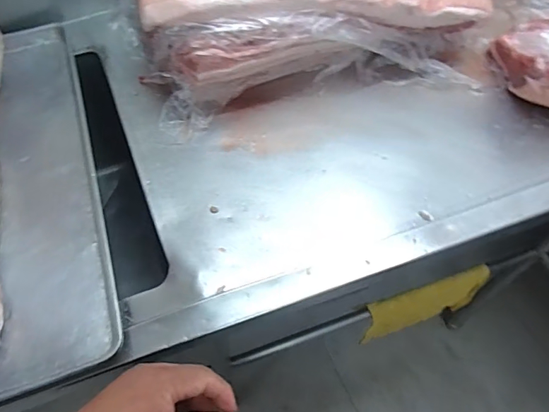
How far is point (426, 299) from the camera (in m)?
1.024
